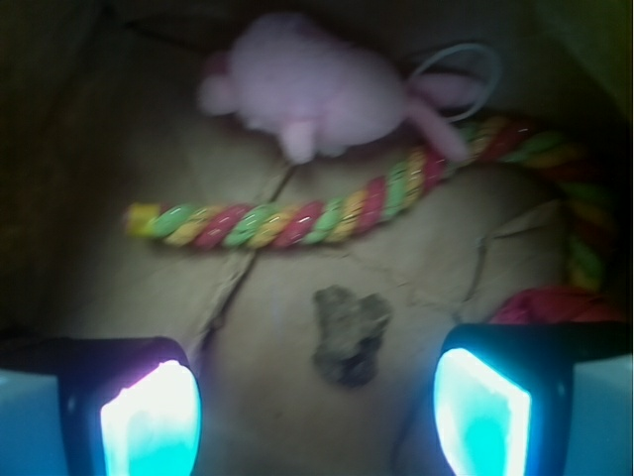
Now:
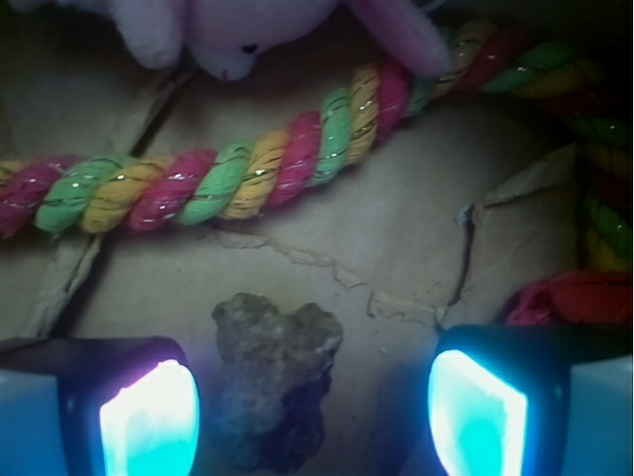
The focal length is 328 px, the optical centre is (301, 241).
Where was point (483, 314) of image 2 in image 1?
[486, 309]
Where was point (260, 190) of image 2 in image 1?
[349, 227]
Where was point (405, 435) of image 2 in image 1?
[430, 383]
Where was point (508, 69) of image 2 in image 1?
[513, 151]
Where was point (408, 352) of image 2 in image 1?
[436, 329]
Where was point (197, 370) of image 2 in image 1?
[302, 328]
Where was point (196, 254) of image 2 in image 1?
[305, 260]
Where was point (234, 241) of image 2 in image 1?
[328, 253]
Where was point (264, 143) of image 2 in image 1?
[352, 198]
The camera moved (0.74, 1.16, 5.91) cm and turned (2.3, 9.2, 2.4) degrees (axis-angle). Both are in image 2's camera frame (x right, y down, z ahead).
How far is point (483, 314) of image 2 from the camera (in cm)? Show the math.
Same point in image 1: (486, 309)
Lens distortion: small
Without the rotation = (486, 309) rotated by (-2.3, -9.2, -2.4) degrees = (426, 311)
Shift in x = 426 - 483 = -57 px
Pixels from centre = 426 - 301 = 125 px
Depth = (focal length · move right - pixels from centre · move ahead) / shift = (328 · 0.74 - 125 · 5.91) / (-57) = (242.72 - 738.75) / (-57) = -496.03 / (-57) = 8.7 cm
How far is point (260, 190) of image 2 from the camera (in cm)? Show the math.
Same point in image 1: (349, 227)
Lens distortion: small
Without the rotation = (349, 227) rotated by (-2.3, -9.2, -2.4) degrees = (296, 239)
Shift in y = 239 - 190 = 49 px
Pixels from centre = 239 - 241 = -2 px
Depth = (focal length · move down - pixels from centre · move ahead) / shift = (328 · 1.16 - (-2) · 5.91) / 49 = (380.48 - (-11.82)) / 49 = 392.3 / 49 = 8.0 cm
